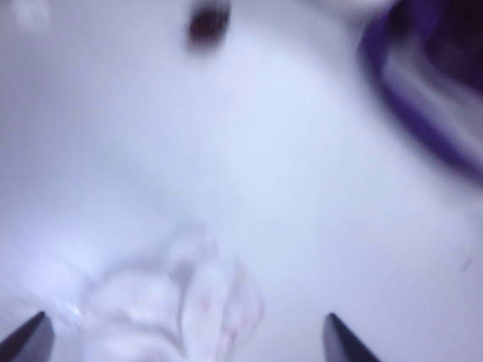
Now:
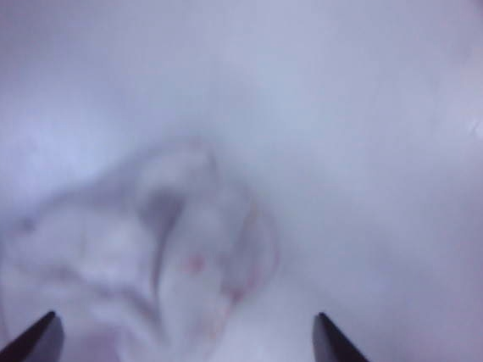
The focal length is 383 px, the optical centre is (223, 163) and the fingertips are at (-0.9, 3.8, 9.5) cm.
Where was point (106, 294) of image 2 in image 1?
[145, 329]
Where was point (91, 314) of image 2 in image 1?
[135, 342]
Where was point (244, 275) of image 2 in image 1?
[239, 318]
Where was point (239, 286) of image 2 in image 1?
[235, 327]
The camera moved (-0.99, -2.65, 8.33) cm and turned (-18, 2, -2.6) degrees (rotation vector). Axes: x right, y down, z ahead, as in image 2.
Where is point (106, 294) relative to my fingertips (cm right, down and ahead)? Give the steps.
Same point in image 1: (145, 329)
Lens distortion: small
With the camera's turn undone = (145, 329) rotated by (18, -2, 2.6) degrees = (133, 197)
Parallax in y = 197 - 294 = -97 px
Pixels from centre = 197 - 163 = 34 px
Depth = (focal length * move down - pixels from centre * move ahead) / parallax = (383 * (-2.65) - 34 * 8.33) / (-97) = (-1014.95 - 283.22) / (-97) = -1298.17 / (-97) = 13.4 cm
Right of the camera = (x - centre x) * depth / focal length = (106 - 223) * 13.4 / 383 = -4.1 cm
Down from the camera = (y - centre y) * depth / focal length = (294 - 163) * 13.4 / 383 = 4.6 cm
Offset = (right, down, depth) - fingertips = (-4.1, 4.6, 13.4) - (-0.9, 3.8, 9.5) = (-3.2, 0.8, 3.9) cm
Between the fingers? no
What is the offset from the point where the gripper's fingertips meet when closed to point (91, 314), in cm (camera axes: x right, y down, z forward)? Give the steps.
Same point in image 1: (135, 342)
Lens distortion: small
With the camera's turn undone = (135, 342) rotated by (18, -2, 2.6) degrees = (124, 207)
Parallax in y = 207 - 314 = -107 px
Pixels from centre = 207 - 163 = 44 px
Depth = (focal length * move down - pixels from centre * move ahead) / parallax = (383 * (-2.65) - 44 * 8.33) / (-107) = (-1014.95 - 366.52) / (-107) = -1381.47 / (-107) = 12.9 cm
Right of the camera = (x - centre x) * depth / focal length = (91 - 223) * 12.9 / 383 = -4.4 cm
Down from the camera = (y - centre y) * depth / focal length = (314 - 163) * 12.9 / 383 = 5.1 cm
Offset = (right, down, depth) - fingertips = (-4.4, 5.1, 12.9) - (-0.9, 3.8, 9.5) = (-3.5, 1.3, 3.4) cm
Between the fingers? no
